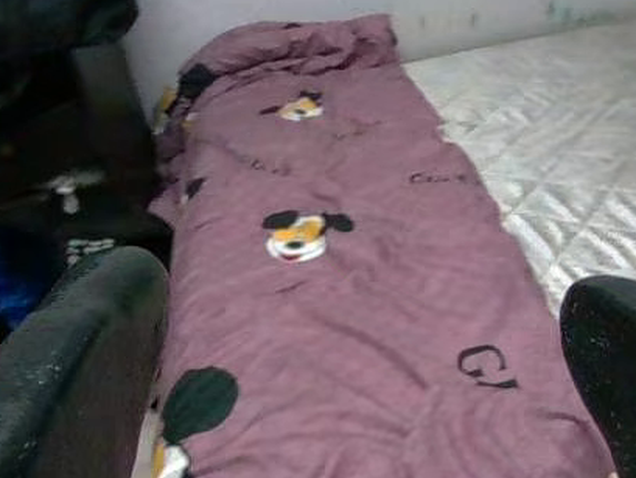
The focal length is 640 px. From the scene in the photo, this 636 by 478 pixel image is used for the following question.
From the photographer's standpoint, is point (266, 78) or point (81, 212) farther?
point (266, 78)

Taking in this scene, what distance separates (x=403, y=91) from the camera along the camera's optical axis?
1.247m

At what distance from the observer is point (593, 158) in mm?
946

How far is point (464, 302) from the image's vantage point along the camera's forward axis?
0.654 metres

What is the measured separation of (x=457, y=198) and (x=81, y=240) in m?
0.679

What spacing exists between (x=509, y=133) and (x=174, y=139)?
0.722 meters

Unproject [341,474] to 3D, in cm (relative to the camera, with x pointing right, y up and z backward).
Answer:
(1.8, -18.8, -50.0)

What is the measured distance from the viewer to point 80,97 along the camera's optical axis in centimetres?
108.5

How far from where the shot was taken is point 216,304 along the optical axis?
29.67 inches

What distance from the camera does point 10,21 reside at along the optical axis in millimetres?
956

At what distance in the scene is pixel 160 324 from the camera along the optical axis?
10.2 cm

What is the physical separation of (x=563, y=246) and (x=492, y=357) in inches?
9.83

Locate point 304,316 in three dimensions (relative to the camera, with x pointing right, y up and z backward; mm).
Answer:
(-16, -86, -698)

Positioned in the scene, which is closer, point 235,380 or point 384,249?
point 235,380

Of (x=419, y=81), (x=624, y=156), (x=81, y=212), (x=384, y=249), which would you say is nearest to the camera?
(x=384, y=249)

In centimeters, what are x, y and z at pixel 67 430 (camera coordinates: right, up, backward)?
(-2.5, -1.9, -6.4)

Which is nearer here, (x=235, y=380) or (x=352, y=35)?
(x=235, y=380)

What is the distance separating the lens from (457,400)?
50.6 centimetres

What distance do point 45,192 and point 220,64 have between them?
1.517ft

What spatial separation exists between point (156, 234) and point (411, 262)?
599 millimetres

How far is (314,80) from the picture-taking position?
1350mm

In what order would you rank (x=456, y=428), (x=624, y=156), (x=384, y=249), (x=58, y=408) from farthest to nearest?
(x=624, y=156), (x=384, y=249), (x=456, y=428), (x=58, y=408)

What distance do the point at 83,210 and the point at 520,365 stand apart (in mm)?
893
